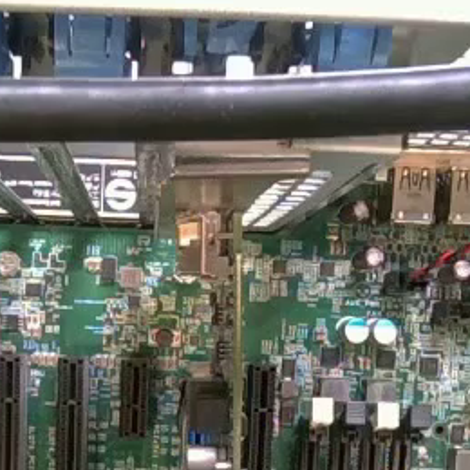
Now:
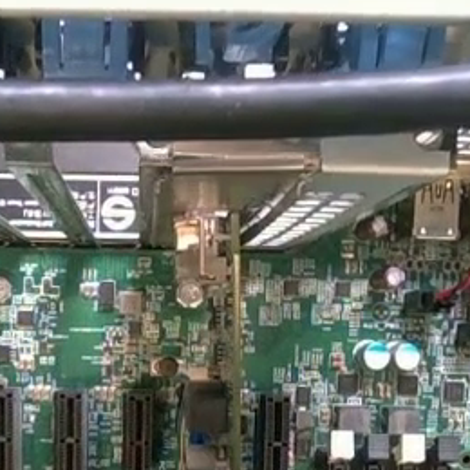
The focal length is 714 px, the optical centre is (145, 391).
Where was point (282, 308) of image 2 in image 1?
[271, 285]
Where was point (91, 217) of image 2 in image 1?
[95, 198]
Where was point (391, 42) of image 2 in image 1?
[345, 38]
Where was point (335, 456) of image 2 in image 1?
[316, 421]
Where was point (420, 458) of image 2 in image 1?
[394, 425]
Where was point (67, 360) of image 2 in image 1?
[71, 329]
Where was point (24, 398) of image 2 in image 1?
[30, 363]
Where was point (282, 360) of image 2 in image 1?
[270, 333]
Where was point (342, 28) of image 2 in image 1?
[309, 26]
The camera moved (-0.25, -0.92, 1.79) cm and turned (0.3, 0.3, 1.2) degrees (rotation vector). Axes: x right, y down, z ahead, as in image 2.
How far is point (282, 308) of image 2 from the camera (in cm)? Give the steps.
In image 1: (271, 285)
Lens distortion: small
Corrected for the turn = (271, 285) rotated by (-0.3, -0.3, -1.2) degrees = (265, 286)
Disparity in y = 286 − 308 = -22 px
Pixels from centre = 286 − 391 = -105 px
Depth = (focal length × move down − pixels from centre × move ahead) / disparity = (714 × (-0.92) − (-105) × 1.79) / (-22) = (-656.88 − (-187.95)) / (-22) = -468.93 / (-22) = 21.3 cm
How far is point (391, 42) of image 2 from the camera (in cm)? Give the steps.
In image 1: (345, 38)
Lens distortion: small
Corrected for the turn = (345, 38) rotated by (-0.3, -0.3, -1.2) degrees = (333, 39)
Disparity in x = 333 − 391 = -58 px
Pixels from centre = 333 − 145 = 188 px
Depth = (focal length × move right − pixels from centre × move ahead) / disparity = (714 × (-0.25) − 188 × 1.79) / (-58) = (-178.5 − 336.52) / (-58) = -515.02 / (-58) = 8.9 cm
